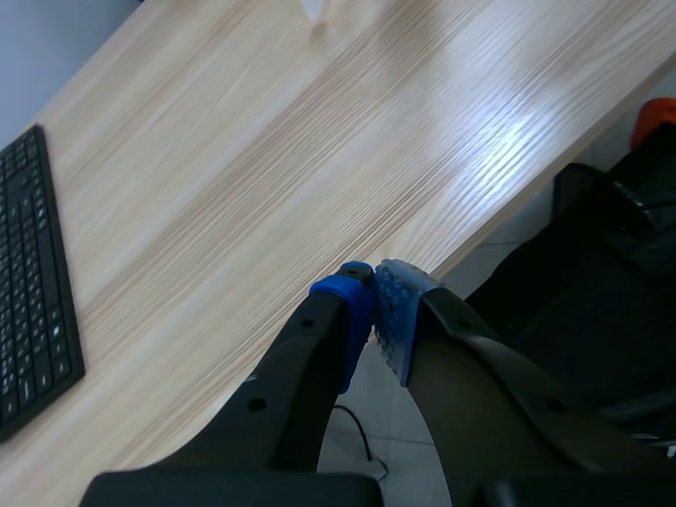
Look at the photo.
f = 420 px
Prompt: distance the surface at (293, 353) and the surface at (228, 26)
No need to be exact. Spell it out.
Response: nineteen inches

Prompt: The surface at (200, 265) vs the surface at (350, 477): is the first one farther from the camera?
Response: yes

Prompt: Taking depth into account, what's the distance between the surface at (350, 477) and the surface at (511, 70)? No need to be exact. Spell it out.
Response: eleven inches

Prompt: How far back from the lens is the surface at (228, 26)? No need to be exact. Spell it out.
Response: eighteen inches

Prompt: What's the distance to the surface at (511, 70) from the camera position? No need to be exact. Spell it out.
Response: eleven inches

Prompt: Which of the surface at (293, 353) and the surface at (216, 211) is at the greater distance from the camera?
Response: the surface at (216, 211)

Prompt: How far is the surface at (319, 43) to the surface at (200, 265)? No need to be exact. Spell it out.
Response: nine inches

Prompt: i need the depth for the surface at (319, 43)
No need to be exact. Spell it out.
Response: fourteen inches

